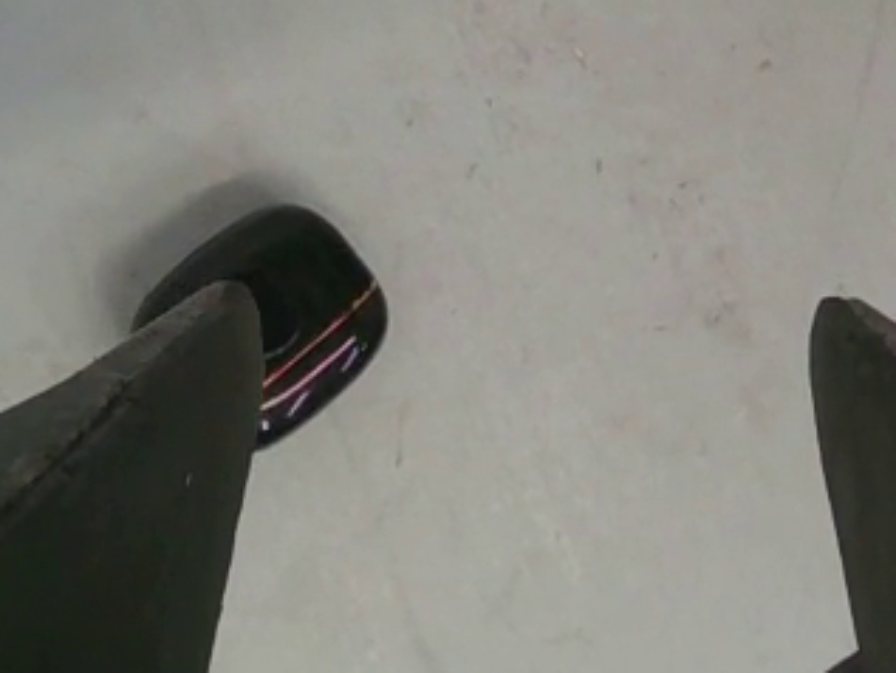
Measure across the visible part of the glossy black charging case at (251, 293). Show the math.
Actual size ≈ 4.4 cm
Endpoints: (201, 243), (343, 385)
Apparent size = sqrt((343 - 201)^2 + (385 - 243)^2) = 201 px
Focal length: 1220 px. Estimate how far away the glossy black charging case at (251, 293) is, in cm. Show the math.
Depth = focal length * actual size / apparent size = 1220 * 4.4 / 201 = 26.7 cm
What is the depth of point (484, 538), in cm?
30.5
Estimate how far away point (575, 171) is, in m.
0.320
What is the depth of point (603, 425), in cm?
32.0
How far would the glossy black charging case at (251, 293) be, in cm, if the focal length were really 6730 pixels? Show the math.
Depth = focal length * actual size / apparent size = 6730 * 4.4 / 201 = 147.3 cm
